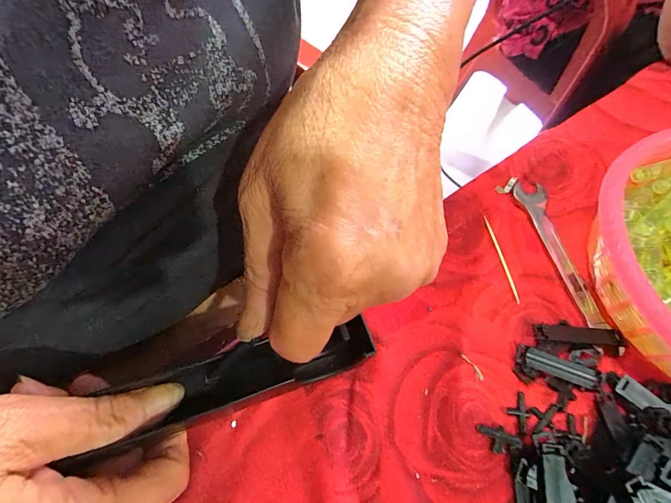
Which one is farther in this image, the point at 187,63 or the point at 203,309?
the point at 203,309

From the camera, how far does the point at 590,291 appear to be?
0.691 feet

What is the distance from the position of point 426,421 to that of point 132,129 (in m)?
0.195

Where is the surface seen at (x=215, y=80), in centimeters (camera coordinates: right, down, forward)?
(-5.5, -7.8, 16.0)

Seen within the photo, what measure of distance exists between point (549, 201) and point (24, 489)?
299 millimetres

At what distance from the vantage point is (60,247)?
0.135 meters

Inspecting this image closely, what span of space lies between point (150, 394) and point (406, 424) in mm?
125

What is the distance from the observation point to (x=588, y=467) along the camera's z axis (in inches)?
6.66

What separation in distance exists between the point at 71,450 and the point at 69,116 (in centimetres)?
12.1

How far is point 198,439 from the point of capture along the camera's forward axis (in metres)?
0.178

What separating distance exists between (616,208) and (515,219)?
0.194 feet

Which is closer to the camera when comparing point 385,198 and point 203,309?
point 385,198

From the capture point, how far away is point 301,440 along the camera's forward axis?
17.8 cm

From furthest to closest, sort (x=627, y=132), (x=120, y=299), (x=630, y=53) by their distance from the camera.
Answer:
(x=630, y=53), (x=627, y=132), (x=120, y=299)

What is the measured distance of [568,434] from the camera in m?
0.181

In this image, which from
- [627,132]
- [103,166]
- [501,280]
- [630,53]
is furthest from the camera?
[630,53]

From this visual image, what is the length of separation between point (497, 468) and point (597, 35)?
492 millimetres

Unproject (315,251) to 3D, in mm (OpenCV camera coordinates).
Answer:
(-6, 0, 105)

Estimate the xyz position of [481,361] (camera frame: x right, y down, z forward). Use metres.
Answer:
(0.082, 0.062, 0.197)

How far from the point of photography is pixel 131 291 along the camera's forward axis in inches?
6.77

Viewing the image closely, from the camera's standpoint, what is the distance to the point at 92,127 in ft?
0.426

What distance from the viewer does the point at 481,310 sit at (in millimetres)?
209

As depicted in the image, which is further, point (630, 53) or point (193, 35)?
point (630, 53)
